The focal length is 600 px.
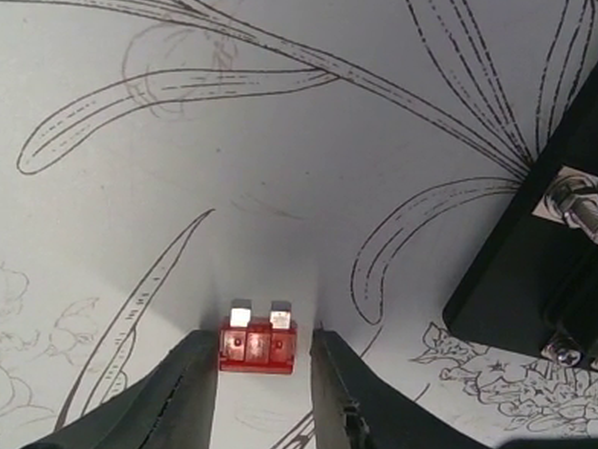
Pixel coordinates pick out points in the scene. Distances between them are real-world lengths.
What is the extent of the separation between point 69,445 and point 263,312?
2.99 inches

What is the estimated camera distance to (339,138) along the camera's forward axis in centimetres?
12.3

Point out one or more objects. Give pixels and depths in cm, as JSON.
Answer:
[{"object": "bolt", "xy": [583, 206], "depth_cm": 12.1}]

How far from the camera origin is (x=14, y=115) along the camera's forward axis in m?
0.116

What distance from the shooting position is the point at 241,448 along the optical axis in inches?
6.73

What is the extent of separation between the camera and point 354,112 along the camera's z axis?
0.121 meters

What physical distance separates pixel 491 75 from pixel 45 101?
0.086 m

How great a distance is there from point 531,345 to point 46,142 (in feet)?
0.401

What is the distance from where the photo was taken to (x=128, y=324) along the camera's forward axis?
145 millimetres

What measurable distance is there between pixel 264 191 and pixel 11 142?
5.2 centimetres

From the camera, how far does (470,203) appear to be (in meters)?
0.133

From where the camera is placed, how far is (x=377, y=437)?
0.261ft

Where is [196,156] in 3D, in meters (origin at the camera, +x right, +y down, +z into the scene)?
(-0.021, -0.014, 0.123)

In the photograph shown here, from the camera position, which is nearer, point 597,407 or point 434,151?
point 434,151

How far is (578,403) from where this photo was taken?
170 millimetres

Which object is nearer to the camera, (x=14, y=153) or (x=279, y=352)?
(x=14, y=153)

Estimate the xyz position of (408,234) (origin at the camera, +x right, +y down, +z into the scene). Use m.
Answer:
(0.024, 0.002, 0.136)

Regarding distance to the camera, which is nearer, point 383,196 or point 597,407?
point 383,196
